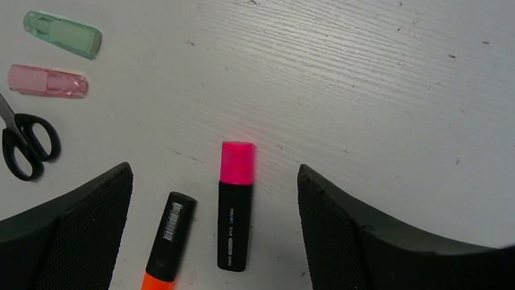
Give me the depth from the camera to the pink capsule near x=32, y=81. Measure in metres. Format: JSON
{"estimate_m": 0.33}

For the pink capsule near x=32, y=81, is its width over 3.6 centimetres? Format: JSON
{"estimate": false}

